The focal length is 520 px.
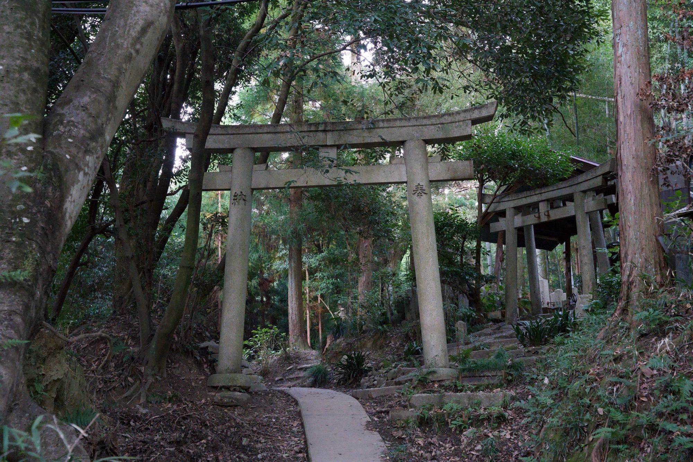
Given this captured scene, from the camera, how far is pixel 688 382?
3473 mm

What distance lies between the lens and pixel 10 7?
259 cm

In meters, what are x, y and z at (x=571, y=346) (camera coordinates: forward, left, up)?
(5.19, -2.26, -1.16)

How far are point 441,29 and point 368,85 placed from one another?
435 inches

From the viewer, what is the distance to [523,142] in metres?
11.9

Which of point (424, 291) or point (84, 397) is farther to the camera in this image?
point (424, 291)

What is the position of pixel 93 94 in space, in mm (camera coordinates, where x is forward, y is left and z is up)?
(2777, 1361, 731)

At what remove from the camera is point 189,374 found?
24.1ft

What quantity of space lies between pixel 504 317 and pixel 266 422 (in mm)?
8736

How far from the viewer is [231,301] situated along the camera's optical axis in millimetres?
7656

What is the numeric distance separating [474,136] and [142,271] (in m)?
8.12

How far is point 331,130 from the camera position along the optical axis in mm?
8086

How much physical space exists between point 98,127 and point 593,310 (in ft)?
20.4

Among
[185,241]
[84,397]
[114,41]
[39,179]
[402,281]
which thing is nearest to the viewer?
[39,179]

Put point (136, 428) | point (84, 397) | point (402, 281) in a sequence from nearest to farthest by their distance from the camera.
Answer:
point (84, 397)
point (136, 428)
point (402, 281)

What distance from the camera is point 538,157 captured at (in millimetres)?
11836

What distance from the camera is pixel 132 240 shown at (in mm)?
7477

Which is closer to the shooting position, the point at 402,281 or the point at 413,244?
the point at 413,244

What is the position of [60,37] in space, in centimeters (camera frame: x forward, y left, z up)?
(771, 426, 289)

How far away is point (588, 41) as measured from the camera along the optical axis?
824 centimetres

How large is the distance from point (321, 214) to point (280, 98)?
4483mm

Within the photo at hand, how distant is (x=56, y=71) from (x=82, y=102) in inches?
227

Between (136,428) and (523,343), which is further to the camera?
(523,343)
